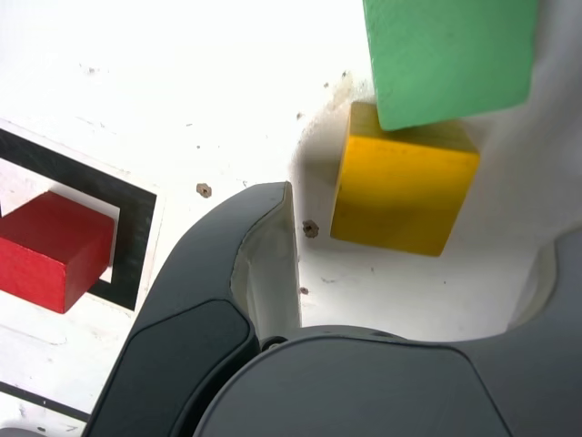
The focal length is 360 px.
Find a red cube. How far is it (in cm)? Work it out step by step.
Location: (55, 240)
Endpoints: (30, 301), (70, 200)
Apparent size = √((70 − 30)² + (301 − 200)²) = 109 px
Physical size ≈ 5.5 cm
Depth = focal length × physical size / apparent size = 360 × 5.5 / 109 = 18.2 cm
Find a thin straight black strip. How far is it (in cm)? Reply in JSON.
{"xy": [16, 391], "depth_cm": 32.7}
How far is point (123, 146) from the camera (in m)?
0.170
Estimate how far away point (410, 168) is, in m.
0.112
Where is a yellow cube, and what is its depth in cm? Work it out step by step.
Location: (405, 179)
Endpoints: (340, 169), (466, 192)
Apparent size = √((466 − 340)² + (192 − 169)²) = 128 px
Physical size ≈ 4.0 cm
Depth = focal length × physical size / apparent size = 360 × 4.0 / 128 = 11.2 cm
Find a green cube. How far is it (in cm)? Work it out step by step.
Location: (451, 58)
Endpoints: (372, 65), (531, 65)
Apparent size = 531 − 372 = 159 px
Physical size ≈ 4.0 cm
Depth = focal length × physical size / apparent size = 360 × 4.0 / 159 = 9.1 cm
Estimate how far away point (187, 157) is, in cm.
16.8
